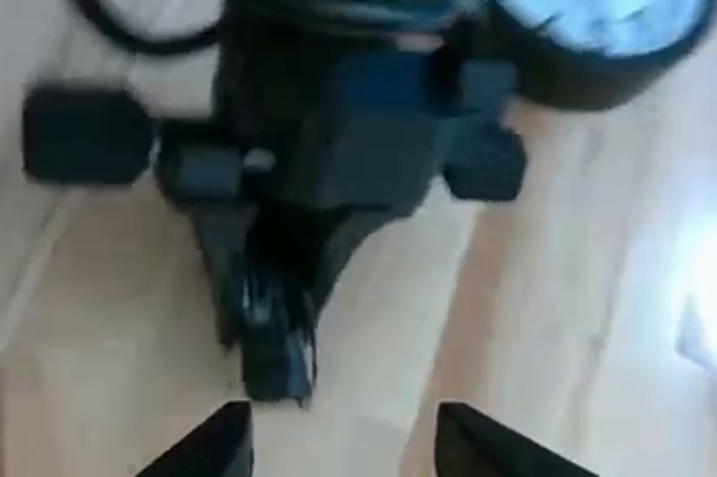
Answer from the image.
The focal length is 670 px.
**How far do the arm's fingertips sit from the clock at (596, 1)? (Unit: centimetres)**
I estimate 34.6 centimetres.

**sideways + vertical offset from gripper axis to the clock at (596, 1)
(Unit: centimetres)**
The sideways and vertical offset from the gripper's axis to the clock at (596, 1) is 14.8 centimetres to the right and 9.4 centimetres up.

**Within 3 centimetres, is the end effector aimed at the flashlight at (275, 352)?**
no

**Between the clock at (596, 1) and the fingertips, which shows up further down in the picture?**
In the picture, the fingertips appear further down.

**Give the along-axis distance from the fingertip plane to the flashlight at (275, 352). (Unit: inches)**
Around 5.8 inches to go.

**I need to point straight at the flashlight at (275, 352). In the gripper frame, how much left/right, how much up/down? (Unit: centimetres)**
Move the gripper 2.0 centimetres to the left and 4.6 centimetres down.

